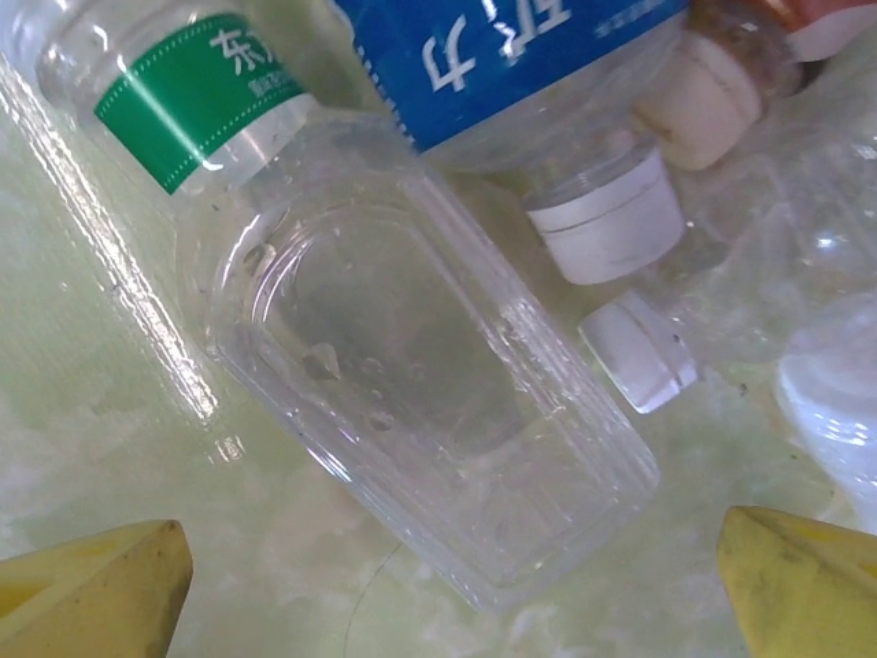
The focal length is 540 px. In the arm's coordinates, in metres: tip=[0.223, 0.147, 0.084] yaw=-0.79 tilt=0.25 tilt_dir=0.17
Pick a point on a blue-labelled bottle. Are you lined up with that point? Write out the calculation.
Blue-labelled bottle: at (521, 55)
Where the gripper would land: (414, 396)
Offset right in the picture ≈ 0.014 m
Offset up in the picture ≈ 0.080 m
Picture right, in the arm's axes = (cos(yaw), sin(yaw)) = (cos(-0.79), sin(-0.79)) = (0.704, -0.710)
Picture up, in the arm's axes = (-sin(yaw), cos(yaw)) = (0.710, 0.704)
Move = offset right × picture right + offset up × picture up = 0.014 × (0.704, -0.710) + 0.080 × (0.710, 0.704) = (0.067, 0.046) m
New position = tip + move = (0.223, 0.147) + (0.067, 0.046) = (0.290, 0.193) m
Distance to move = √(0.067² + 0.046²) = 0.081 m
Lined up (within 0.02 m)? 0.081 ≥ 0.02, so no
